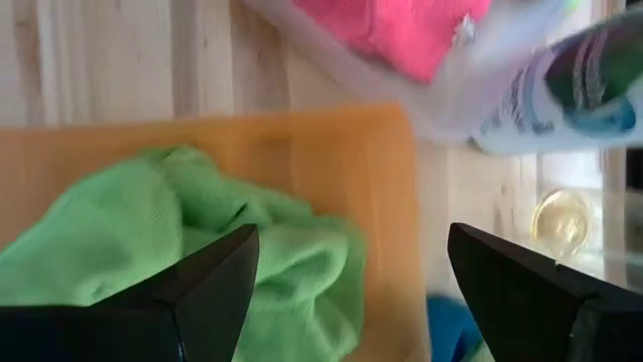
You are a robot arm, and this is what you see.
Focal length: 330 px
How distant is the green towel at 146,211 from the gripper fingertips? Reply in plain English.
11.4 cm, roughly.
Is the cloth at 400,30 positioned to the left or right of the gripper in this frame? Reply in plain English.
Right, as far as I can tell.
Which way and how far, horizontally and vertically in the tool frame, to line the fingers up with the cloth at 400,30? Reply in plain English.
You'd move 4.3 cm right and 7.7 cm up.
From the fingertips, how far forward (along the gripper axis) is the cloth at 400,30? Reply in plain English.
17.1 cm in the pointing direction.
